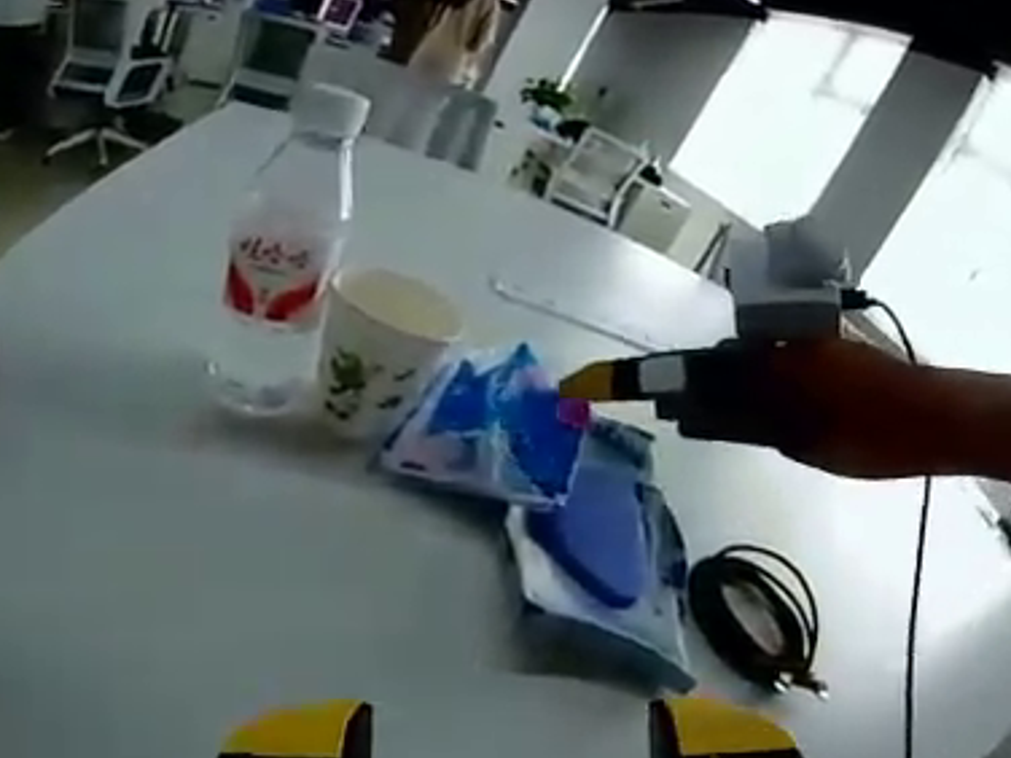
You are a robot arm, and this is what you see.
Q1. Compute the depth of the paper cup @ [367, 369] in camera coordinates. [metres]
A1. Around 0.273m.

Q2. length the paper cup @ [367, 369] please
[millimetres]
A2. Around 89mm, longest side.

